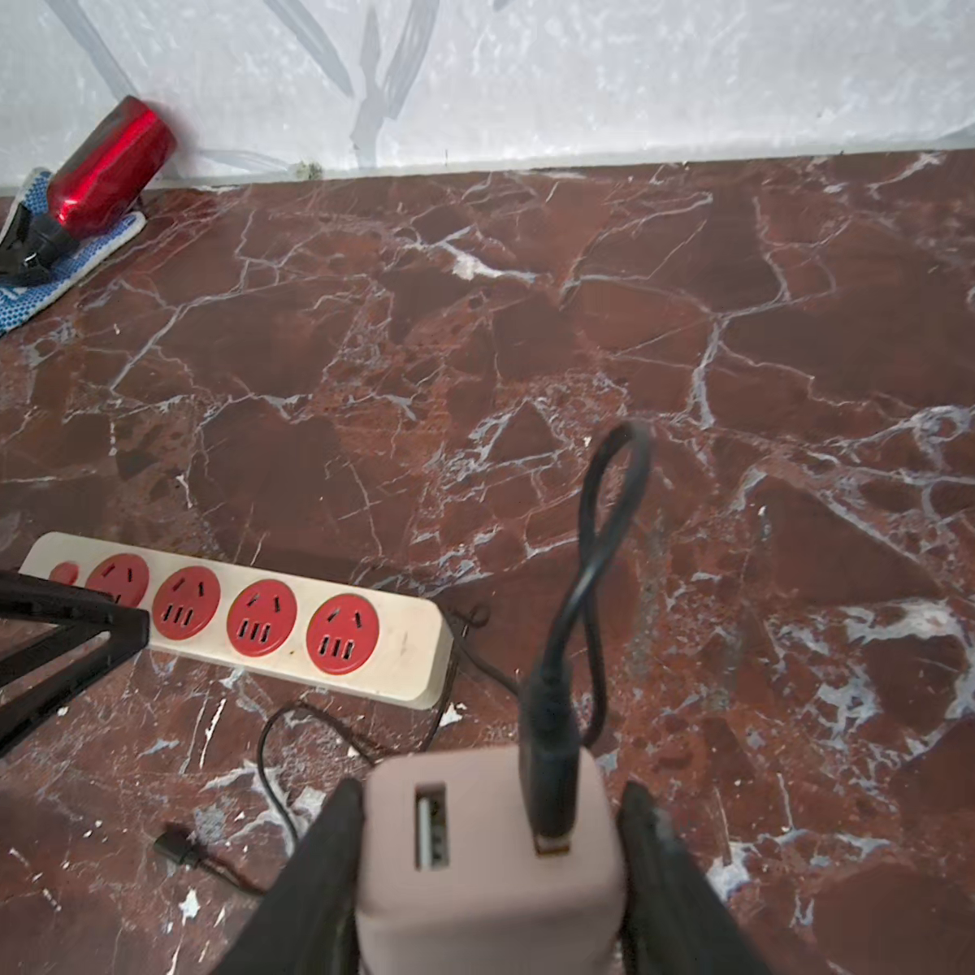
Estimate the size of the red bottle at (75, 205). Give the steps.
Real size ≈ 18.2 cm
Endpoints: (1, 283), (160, 118)
Size in pixels = √((160 − 1)² + (283 − 118)²) = 229 px
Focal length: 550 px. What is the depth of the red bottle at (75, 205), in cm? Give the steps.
Depth = focal length × real size ÷ size in pixels = 550 × 18.2 ÷ 229 = 43.7 cm
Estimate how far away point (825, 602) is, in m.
0.276
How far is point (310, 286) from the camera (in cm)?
42.3
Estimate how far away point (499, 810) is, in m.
0.080
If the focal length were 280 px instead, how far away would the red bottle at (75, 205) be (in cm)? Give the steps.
Depth = focal length × real size ÷ size in pixels = 280 × 18.2 ÷ 229 = 22.3 cm
